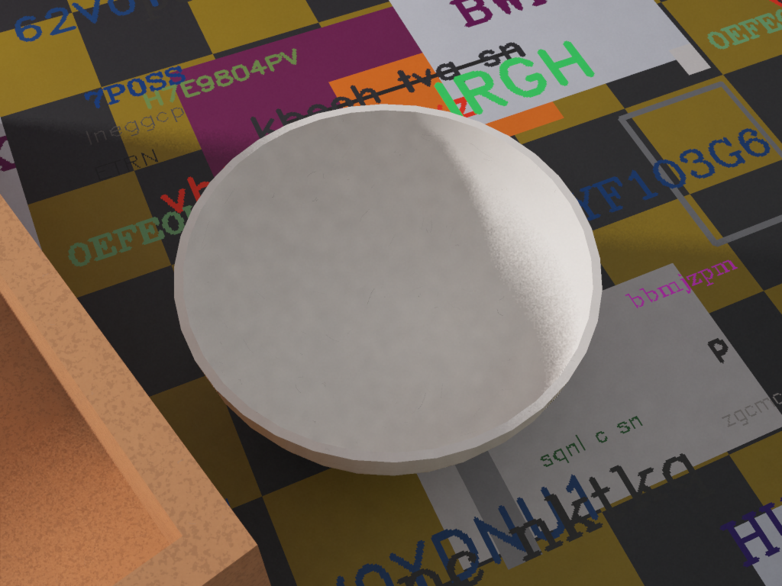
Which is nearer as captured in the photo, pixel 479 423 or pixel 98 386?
pixel 98 386

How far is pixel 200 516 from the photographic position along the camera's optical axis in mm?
214

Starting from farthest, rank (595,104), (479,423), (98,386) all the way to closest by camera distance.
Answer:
(595,104) → (479,423) → (98,386)

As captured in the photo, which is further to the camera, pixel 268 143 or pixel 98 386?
pixel 268 143

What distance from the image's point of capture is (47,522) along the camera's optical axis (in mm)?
333

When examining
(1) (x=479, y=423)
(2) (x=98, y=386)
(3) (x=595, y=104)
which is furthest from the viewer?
(3) (x=595, y=104)

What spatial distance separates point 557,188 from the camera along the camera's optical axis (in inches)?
13.43

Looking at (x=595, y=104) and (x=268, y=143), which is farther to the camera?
(x=595, y=104)

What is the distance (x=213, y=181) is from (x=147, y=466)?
0.143 metres

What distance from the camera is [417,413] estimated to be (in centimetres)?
35.4

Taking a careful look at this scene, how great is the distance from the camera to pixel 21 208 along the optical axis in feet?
1.335

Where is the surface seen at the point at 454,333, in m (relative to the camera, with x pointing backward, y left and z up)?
(-0.373, -0.024, -0.016)

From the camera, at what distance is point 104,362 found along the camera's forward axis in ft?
0.768

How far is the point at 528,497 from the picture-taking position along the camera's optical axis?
13.50 inches

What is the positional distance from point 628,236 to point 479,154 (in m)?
0.082

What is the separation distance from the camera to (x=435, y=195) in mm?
380

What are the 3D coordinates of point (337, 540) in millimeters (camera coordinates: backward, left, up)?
(-334, 18, -85)

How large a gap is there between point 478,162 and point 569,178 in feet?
0.228

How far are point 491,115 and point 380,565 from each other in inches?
8.22

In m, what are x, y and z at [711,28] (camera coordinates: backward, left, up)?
(-0.469, -0.154, 0.127)

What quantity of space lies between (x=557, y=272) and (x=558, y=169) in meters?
0.086

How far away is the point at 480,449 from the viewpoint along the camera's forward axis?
0.968 ft

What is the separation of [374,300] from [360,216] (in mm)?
34
